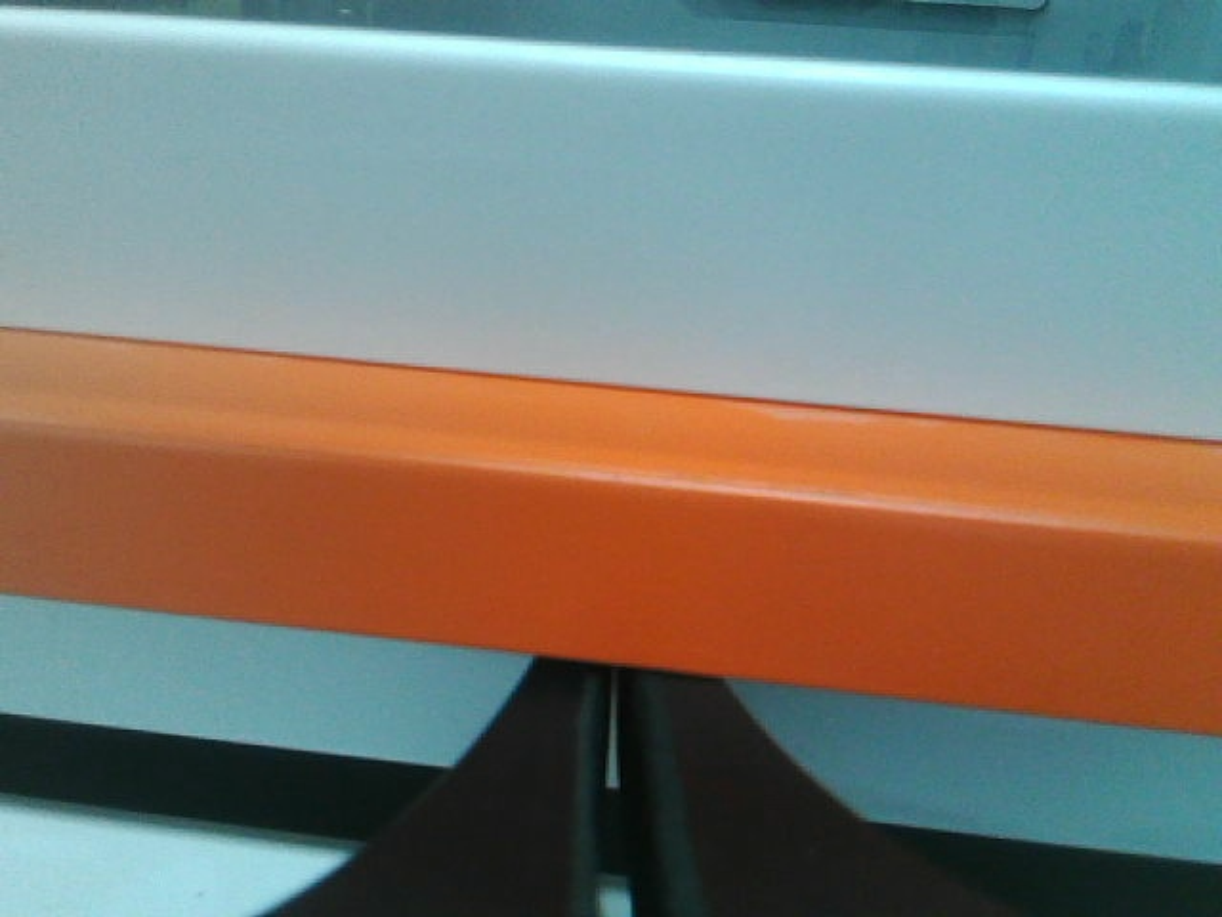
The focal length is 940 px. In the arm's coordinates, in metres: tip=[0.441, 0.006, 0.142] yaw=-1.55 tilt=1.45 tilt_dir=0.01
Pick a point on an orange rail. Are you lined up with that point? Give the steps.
Orange rail: pixel (611, 537)
Spot straight below the gripper: (613, 661)
Gap right in the picture: about -0.002 m
Gap up in the picture: about -0.006 m, after correcting for the viewing angle (in raw pixels, the point is above the landing spot)
Picture right, in the arm's axes = (cos(yaw), sin(yaw)) = (cos(-1.55), sin(-1.55)) = (0.021, -1.000)
Picture up, in the arm's axes = (-sin(yaw), cos(yaw)) = (1.000, 0.021)
Move = gap right * picture right + gap up * picture up = -0.002 * (0.021, -1.000) + (-0.006) * (1.000, 0.021) = (-0.006, 0.002) m
Goal = tip + move = (0.441, 0.006) + (-0.006, 0.002) = (0.435, 0.008) m
Length of the move = sqrt((-0.006)^2 + 0.002^2) = 0.006 m
Lined up (within 0.02 m)? 0.006 < 0.02, so yes
